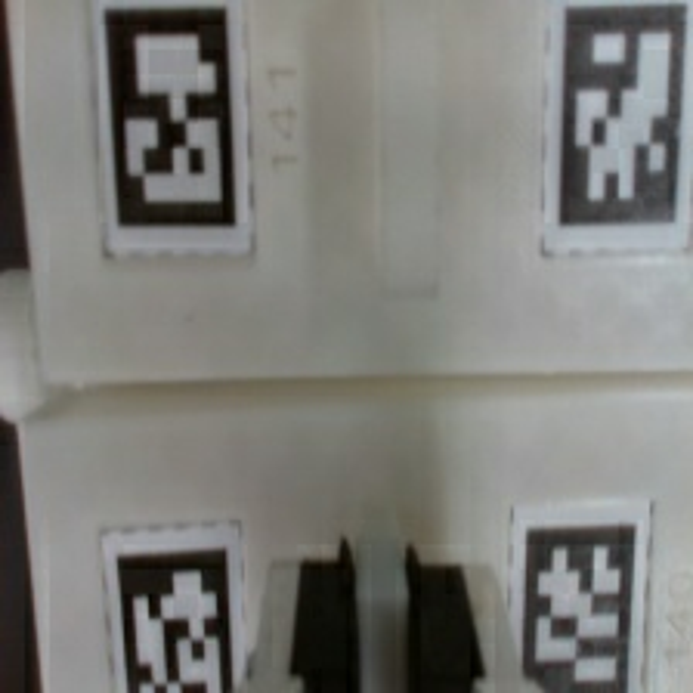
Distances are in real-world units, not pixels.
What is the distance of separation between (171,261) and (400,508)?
0.046 metres

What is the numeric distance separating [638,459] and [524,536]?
1.9 cm

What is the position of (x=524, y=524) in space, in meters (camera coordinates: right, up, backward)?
(0.028, -0.017, -0.079)

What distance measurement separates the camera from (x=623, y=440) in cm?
7.6

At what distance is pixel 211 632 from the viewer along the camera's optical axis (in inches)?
3.20

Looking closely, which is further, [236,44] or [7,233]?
[7,233]

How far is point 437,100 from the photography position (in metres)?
0.082

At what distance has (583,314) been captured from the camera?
0.087 meters

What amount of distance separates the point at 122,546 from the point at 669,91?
0.099 m

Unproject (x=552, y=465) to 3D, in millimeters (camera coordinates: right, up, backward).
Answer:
(32, -11, -77)

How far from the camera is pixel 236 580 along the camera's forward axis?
0.080 meters

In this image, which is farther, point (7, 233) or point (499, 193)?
point (7, 233)

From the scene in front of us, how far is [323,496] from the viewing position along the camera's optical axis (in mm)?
78

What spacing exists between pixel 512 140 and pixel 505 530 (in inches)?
1.44

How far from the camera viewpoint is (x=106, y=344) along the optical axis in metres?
0.073

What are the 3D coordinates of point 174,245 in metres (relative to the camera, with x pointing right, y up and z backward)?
(-0.030, 0.009, -0.084)

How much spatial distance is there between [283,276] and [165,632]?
39 mm

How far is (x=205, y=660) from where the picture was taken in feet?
0.269

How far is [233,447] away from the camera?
3.02 inches

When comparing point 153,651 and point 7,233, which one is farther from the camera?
point 7,233
